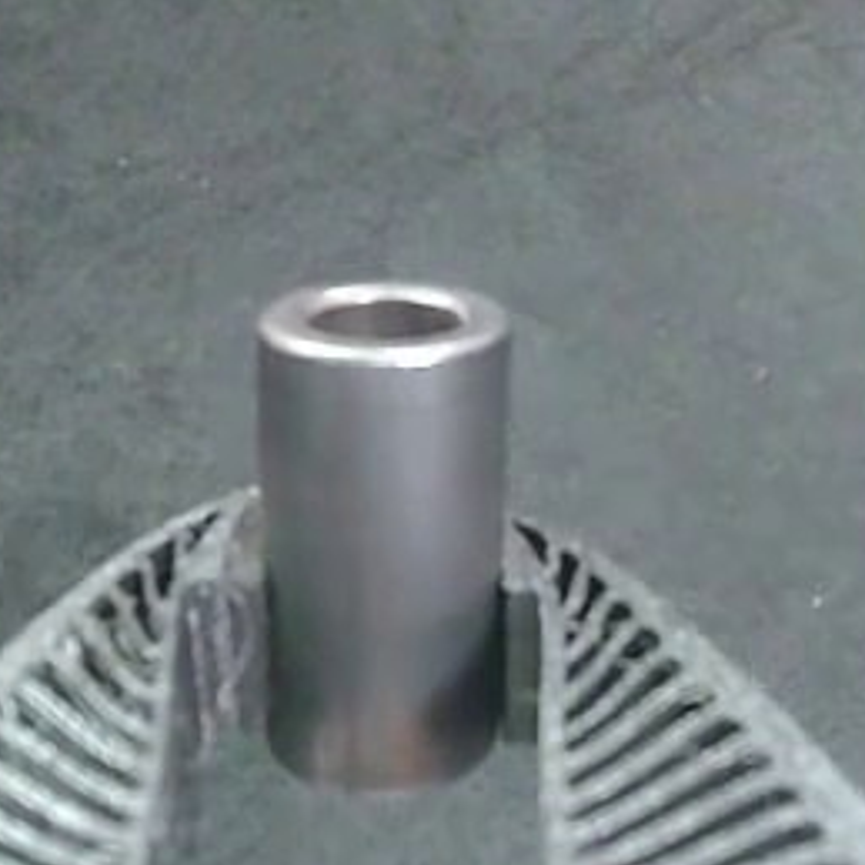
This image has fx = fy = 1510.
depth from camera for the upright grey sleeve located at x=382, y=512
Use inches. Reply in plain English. The upright grey sleeve located at x=382, y=512 appears at a camera distance of 4.3 inches.
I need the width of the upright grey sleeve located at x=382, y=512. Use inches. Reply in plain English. To grasp the upright grey sleeve located at x=382, y=512, the gripper must open about 0.7 inches.
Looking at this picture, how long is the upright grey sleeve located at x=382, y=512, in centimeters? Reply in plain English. Judging from the image, the upright grey sleeve located at x=382, y=512 is about 3.9 centimeters long.
